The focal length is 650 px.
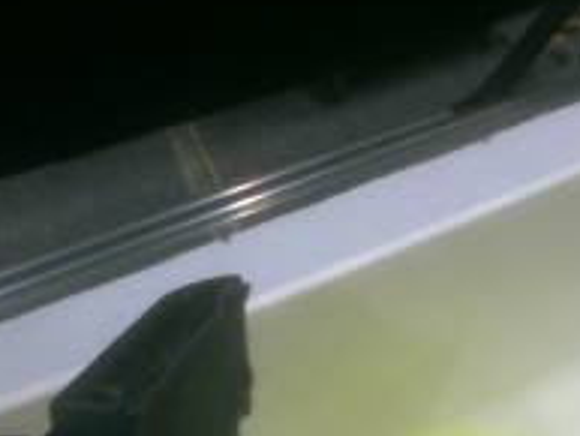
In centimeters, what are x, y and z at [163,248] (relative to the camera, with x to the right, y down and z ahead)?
(-21.3, 5.5, 120.3)

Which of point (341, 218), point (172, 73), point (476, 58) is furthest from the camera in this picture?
point (476, 58)

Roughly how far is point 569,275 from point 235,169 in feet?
3.836

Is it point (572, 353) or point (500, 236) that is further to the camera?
point (572, 353)

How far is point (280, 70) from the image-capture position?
1.203 metres

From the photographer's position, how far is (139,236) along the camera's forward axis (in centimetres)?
123.5

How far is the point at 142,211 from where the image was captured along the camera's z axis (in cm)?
127.6

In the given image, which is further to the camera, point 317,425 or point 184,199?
point 184,199

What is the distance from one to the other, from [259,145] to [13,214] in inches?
18.38

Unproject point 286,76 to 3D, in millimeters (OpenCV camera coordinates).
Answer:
(1, -252, 1220)

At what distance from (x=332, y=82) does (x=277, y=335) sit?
1.281 m

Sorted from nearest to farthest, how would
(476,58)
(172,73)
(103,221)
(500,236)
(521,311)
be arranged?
(500,236) → (521,311) → (172,73) → (103,221) → (476,58)

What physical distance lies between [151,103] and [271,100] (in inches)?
12.72

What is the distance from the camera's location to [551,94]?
4.468 feet

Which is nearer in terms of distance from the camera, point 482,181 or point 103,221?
point 482,181

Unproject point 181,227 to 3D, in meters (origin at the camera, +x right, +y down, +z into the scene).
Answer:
(-0.187, 0.019, 1.232)

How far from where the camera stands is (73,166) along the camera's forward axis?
1382mm

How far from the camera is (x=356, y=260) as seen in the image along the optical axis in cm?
13.4

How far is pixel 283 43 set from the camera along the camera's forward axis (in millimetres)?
1167

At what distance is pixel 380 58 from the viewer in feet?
4.100

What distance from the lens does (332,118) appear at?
137.8cm

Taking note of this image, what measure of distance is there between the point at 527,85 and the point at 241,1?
660mm

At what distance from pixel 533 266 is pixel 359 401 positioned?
0.184 feet
